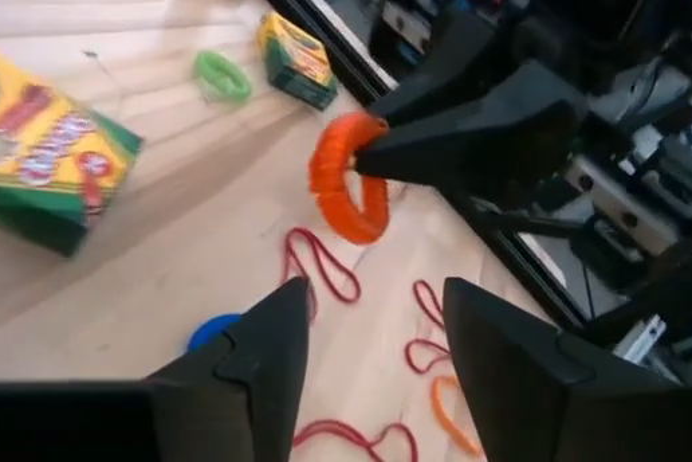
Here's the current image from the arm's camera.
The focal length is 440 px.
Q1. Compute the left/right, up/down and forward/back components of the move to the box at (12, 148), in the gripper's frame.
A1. left by 15.5 cm; up by 2.2 cm; forward by 9.3 cm

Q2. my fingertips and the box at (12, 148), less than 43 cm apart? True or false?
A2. true

